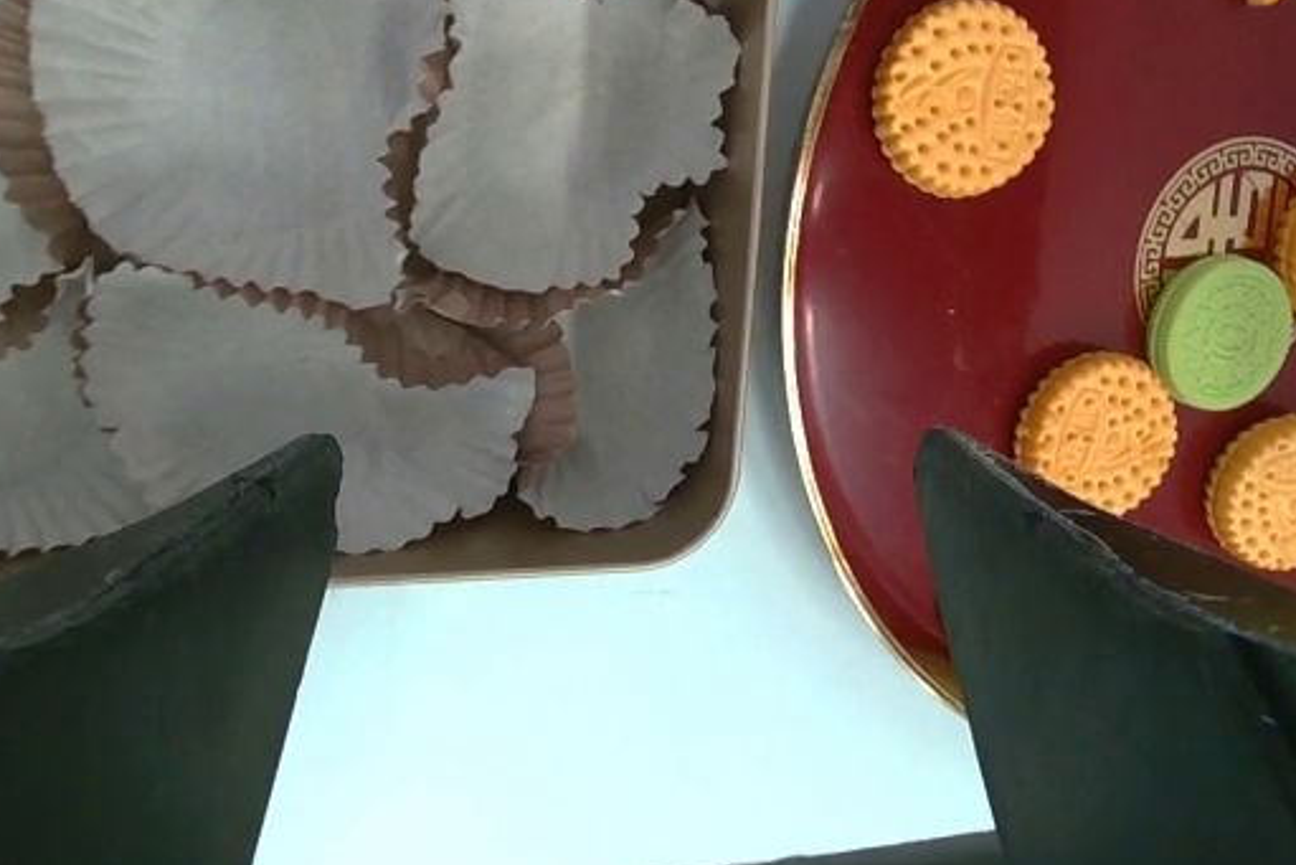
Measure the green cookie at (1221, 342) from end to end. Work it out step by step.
Actual size ~ 4.4 cm
Edges: (1221, 257), (1221, 409)
Size in the image = 409 - 257 = 152 px
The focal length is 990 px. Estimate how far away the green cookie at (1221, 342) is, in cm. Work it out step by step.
Distance = focal length * actual size / size in the image = 990 * 4.4 / 152 = 28.7 cm
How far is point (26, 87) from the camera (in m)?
0.189
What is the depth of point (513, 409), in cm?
22.4
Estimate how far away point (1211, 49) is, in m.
0.267
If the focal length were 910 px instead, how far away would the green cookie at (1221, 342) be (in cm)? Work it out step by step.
Distance = focal length * actual size / size in the image = 910 * 4.4 / 152 = 26.3 cm
